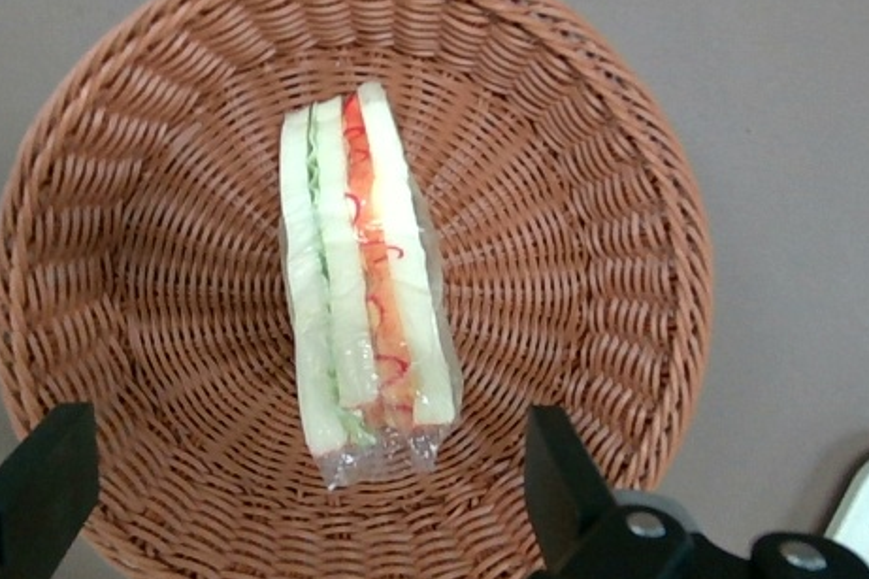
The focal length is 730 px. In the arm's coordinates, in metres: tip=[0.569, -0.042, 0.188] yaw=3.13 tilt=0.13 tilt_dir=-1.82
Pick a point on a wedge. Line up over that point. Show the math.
Wedge: pixel (355, 280)
Going straight down, the gripper lands at: (325, 336)
Error right in the picture ≈ 0.010 m
Error up in the picture ≈ 0.016 m
Picture right, in the arm's axes = (cos(yaw), sin(yaw)) = (cos(3.13), sin(3.13)) = (-1.000, 0.012)
Picture up, in the arm's axes = (-sin(yaw), cos(yaw)) = (-0.012, -1.000)
Move = error right × picture right + error up × picture up = 0.010 × (-1.000, 0.012) + 0.016 × (-0.012, -1.000) = (-0.010, -0.016) m
Goal = tip + move = (0.569, -0.042) + (-0.010, -0.016) = (0.559, -0.058) m
Distance to move = √((-0.010)² + (-0.016)²) = 0.019 m
Lined up already (within 0.02 m)? 0.019 < 0.02, so yes
